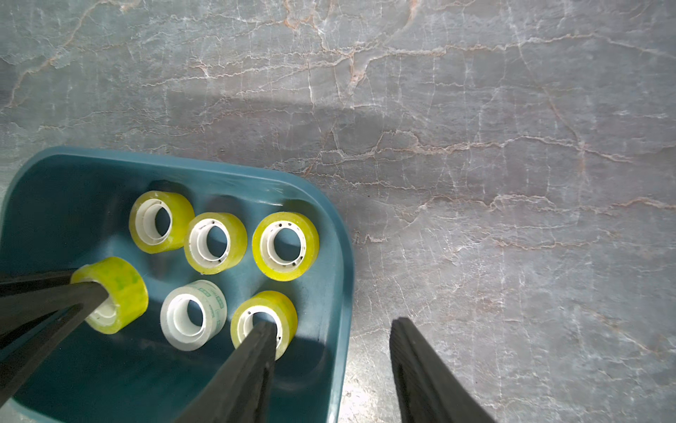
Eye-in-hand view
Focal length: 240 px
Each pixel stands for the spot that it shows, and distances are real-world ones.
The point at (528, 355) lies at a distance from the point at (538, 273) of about 5 cm.
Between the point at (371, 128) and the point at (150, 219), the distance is 20 cm.
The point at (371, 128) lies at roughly 19 cm from the camera.
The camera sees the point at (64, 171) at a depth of 18 cm.
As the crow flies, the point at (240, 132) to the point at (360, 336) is 19 cm.
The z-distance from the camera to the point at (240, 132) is 21 cm.
